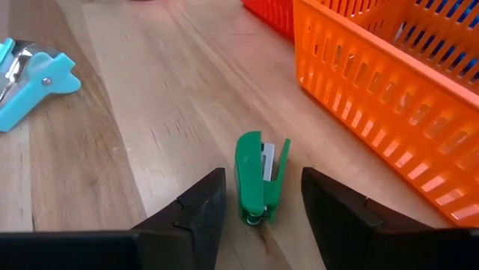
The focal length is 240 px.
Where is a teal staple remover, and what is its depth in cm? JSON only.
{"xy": [31, 75], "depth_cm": 13.2}
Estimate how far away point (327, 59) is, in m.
0.117
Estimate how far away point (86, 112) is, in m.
0.143
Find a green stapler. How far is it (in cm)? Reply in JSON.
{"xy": [257, 176], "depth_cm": 10.1}
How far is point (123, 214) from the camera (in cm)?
10.6
